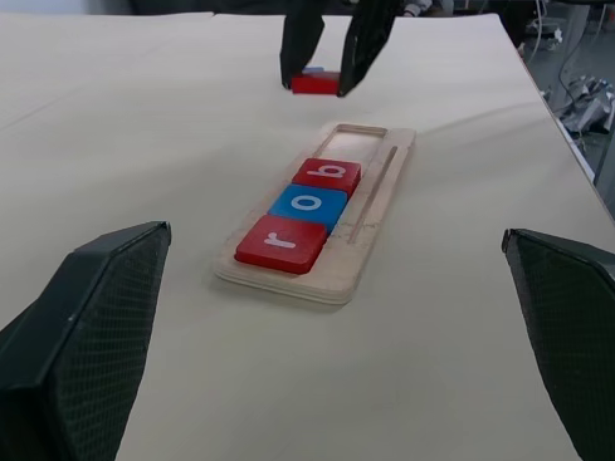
### Measured from the camera, is the surface at x=298, y=339 farther than the surface at x=91, y=386?
Yes.

### quick q: the surface at x=354, y=256 farther from cam than the surface at x=356, y=49?
No.

### Find the depth of the surface at x=342, y=337. Give it in cm.
17.4cm.

### What's the range from the camera to the surface at x=595, y=297? Give it in cm.
7.2cm.

### Say the depth of the surface at x=15, y=133. Give it in cm.
34.1cm.

### How much is the distance from the surface at x=15, y=133 to the surface at x=91, y=386? Give it in cm.
34.0cm.

